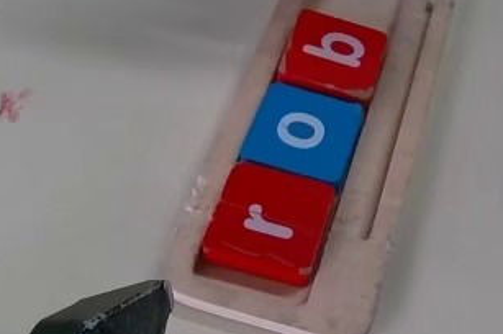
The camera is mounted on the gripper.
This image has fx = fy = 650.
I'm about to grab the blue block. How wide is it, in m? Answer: 0.032 metres
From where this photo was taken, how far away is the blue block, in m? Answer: 0.198 metres
